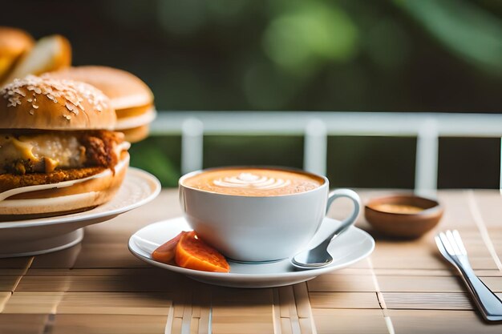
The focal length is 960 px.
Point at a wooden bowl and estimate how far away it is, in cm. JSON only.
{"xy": [403, 215], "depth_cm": 67.4}
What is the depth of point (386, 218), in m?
0.680
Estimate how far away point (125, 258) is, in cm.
63.2
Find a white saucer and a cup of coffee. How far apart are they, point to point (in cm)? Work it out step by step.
White saucer: pixel (254, 272), depth ≈ 58.1 cm
Cup of coffee: pixel (257, 210), depth ≈ 57.6 cm
Offset across the image ≈ 3.8 cm
Depth offset = 58.1 − 57.6 = 0.5 cm
Straight-line distance = √(offset across the image² + depth offset²) = √(3.8² + 0.5²) = 3.8 cm
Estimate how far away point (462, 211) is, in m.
0.771
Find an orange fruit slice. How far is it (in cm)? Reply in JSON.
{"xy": [199, 255], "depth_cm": 57.6}
